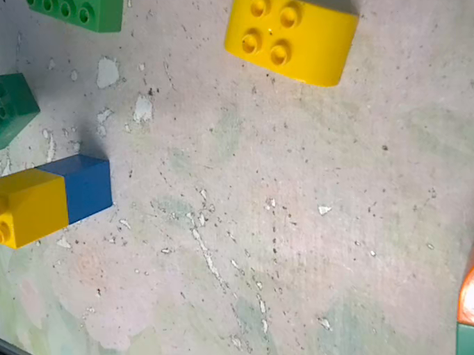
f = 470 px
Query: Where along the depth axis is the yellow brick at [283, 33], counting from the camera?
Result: 21.5 cm.
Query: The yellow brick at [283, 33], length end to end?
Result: 5.8 cm.
